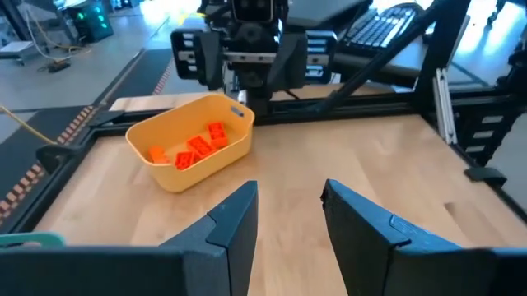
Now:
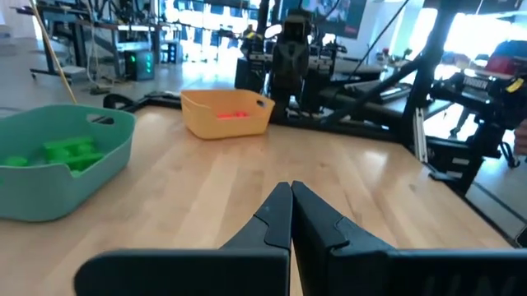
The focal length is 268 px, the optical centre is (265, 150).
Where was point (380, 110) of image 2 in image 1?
[390, 72]
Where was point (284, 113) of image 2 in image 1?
[268, 110]
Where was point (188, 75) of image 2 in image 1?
[151, 19]
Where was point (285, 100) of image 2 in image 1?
[266, 94]
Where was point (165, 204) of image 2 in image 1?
out of view
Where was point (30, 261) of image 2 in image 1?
out of view
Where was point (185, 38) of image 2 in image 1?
out of view
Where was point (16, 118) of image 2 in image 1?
out of view
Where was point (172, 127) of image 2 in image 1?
[134, 178]
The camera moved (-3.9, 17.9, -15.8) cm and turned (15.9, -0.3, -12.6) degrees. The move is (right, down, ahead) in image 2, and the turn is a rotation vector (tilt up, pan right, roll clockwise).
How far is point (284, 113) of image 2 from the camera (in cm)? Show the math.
In image 1: (268, 110)
Lens distortion: small
Without the rotation = (268, 110) rotated by (-15.9, 0.3, 12.6) degrees = (270, 186)
Shift in y = 186 - 113 = 73 px
Pixels from centre = 186 - 150 = 36 px
Depth = (focal length * move down - pixels from centre * move ahead) / shift = (268 * 17.9 - 36 * (-15.8)) / 73 = (4797.2 - (-568.8)) / 73 = 5366 / 73 = 73.5 cm
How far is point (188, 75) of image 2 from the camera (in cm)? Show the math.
In image 1: (151, 19)
Lens distortion: small
Without the rotation = (151, 19) rotated by (-15.9, 0.3, 12.6) degrees = (184, 83)
Shift in y = 83 - 75 = 8 px, too small to triangulate
Estimated depth: about 472.1 cm
